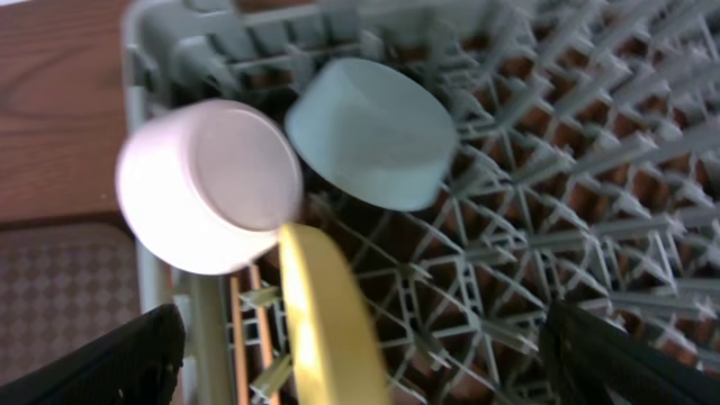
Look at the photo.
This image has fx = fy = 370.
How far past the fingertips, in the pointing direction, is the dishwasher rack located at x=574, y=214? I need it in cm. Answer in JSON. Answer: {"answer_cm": 19.6}
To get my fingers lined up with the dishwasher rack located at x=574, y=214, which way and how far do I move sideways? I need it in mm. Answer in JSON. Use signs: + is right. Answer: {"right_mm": 177}
